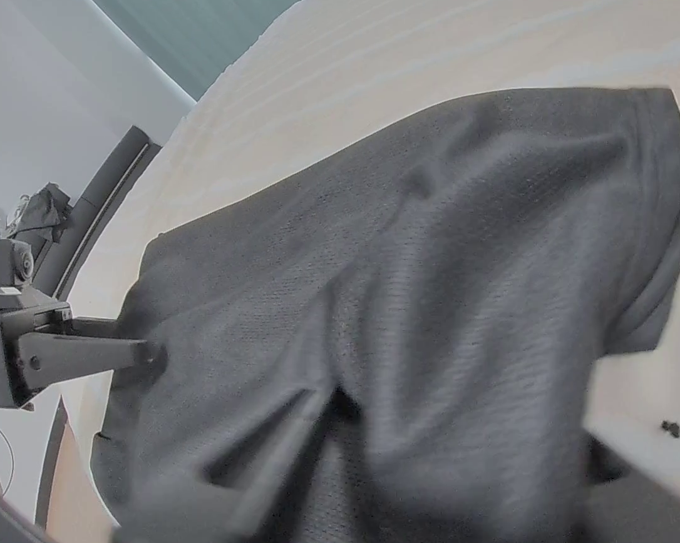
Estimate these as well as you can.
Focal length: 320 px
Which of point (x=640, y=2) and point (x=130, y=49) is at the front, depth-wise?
point (x=640, y=2)
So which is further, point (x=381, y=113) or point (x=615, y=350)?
point (x=381, y=113)
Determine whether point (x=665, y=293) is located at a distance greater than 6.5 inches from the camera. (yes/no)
No.
